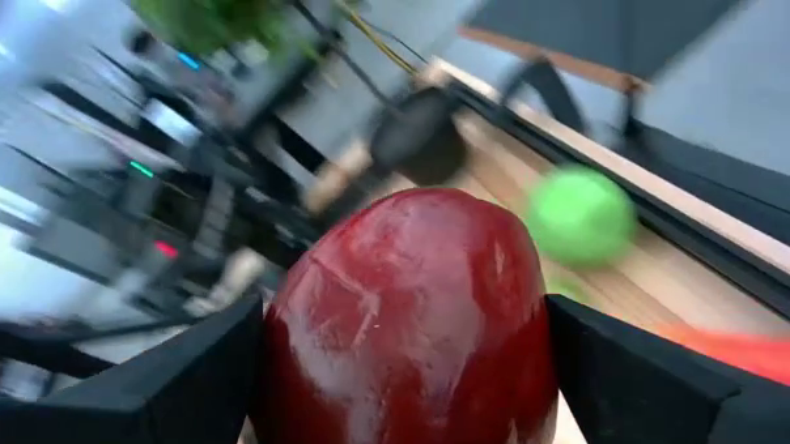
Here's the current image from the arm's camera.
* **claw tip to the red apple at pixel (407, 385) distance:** 3.4 centimetres
